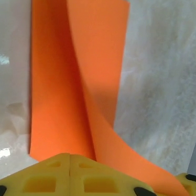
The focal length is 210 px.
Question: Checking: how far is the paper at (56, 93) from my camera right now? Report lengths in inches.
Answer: 5 in

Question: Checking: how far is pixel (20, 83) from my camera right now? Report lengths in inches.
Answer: 4 in

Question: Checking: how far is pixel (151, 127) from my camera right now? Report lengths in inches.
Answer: 11 in

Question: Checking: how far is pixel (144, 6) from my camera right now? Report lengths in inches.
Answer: 7 in

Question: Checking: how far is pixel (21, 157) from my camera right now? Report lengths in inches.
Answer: 5 in

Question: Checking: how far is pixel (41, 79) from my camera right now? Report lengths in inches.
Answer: 5 in

